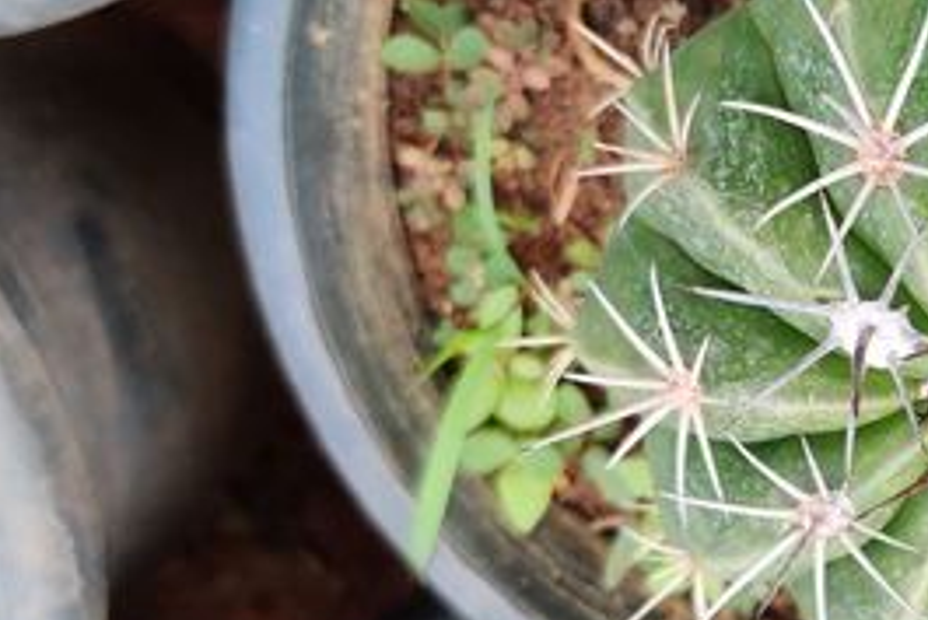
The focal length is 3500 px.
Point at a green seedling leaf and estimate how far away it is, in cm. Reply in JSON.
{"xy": [449, 446], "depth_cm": 45.7}
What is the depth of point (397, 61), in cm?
46.2
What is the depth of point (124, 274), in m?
0.527
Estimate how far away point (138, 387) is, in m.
0.526
